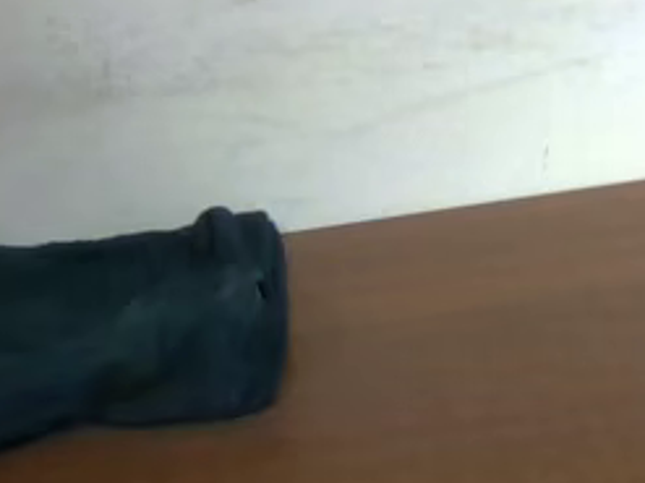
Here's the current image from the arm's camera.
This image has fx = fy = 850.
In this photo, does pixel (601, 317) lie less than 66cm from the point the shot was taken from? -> yes
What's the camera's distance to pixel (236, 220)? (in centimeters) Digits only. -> 61
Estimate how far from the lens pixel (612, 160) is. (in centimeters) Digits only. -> 62
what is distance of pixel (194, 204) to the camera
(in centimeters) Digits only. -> 64
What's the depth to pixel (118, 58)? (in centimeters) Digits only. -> 60
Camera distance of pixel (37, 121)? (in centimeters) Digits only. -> 61
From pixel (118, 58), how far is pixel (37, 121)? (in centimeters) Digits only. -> 7
